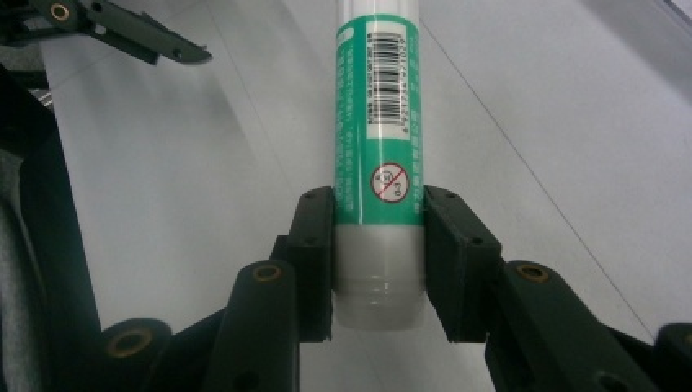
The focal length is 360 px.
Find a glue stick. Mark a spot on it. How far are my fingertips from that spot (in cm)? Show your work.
Where the fingertips would meet: pixel (373, 216), depth: about 11.2 cm
Glue stick: pixel (377, 177), depth: about 7.5 cm
Ahead = object depth - fingertip depth = 7.5 - 11.2 = -3.7 cm
Right of the fingertips: about -0.2 cm
Down from the fingertips: about -1.0 cm
Total distance = sqrt(ahead^2 + right^2 + down^2) = sqrt((-3.7)^2 + (-0.2)^2 + (-1.0)^2) = 3.8 cm
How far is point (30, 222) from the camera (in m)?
0.27
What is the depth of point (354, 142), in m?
0.08
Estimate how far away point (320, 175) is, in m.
0.16
